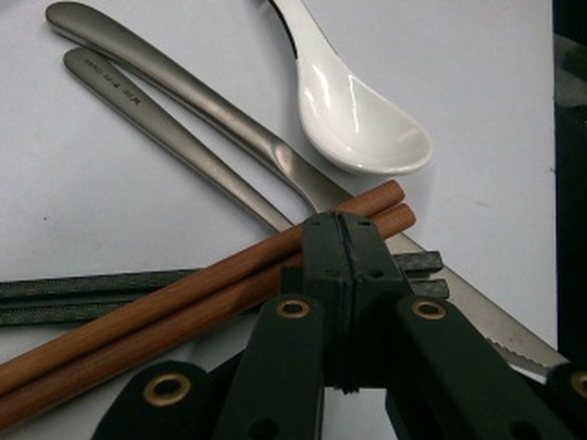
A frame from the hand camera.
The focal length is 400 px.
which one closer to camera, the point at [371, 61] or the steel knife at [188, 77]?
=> steel knife at [188, 77]
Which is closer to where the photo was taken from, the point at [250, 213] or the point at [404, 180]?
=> point at [250, 213]
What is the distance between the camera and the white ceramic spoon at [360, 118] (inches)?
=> 5.8
